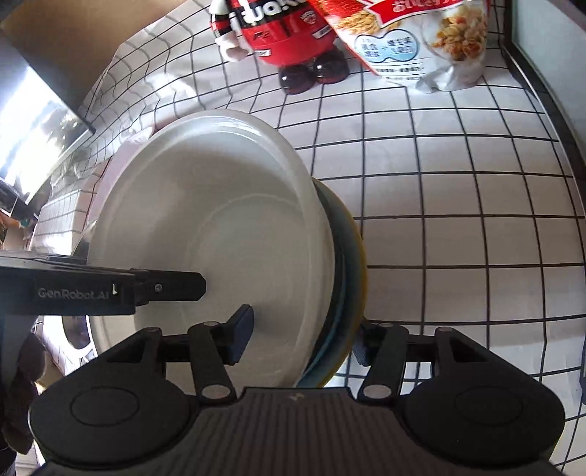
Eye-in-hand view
### Estimate, in the real 3D scene, the distance from the point at (x=368, y=113) to the point at (x=379, y=246). Reply in plain English.
roughly 143 mm

### distance camera the point at (x=379, y=246)
Reply in plain English.
Roughly 197 mm.

### What's nearer the camera in this picture, the point at (x=368, y=113) or the point at (x=75, y=179)? Reply in plain English.
The nearer one is the point at (x=368, y=113).

### please estimate depth for the point at (x=306, y=109)
Reply in plain English.
Estimated at 281 mm.

### between the point at (x=326, y=70) and the point at (x=66, y=244) which is further from camera
Reply in plain English.
That's the point at (x=66, y=244).

### Judging from the image, how far is the point at (x=75, y=179) from the point at (x=65, y=177)? Reply in plain English.
89 mm

### What's the z-distance of the point at (x=65, y=177) from the camera? Reply in plain English.
It's about 554 mm away.

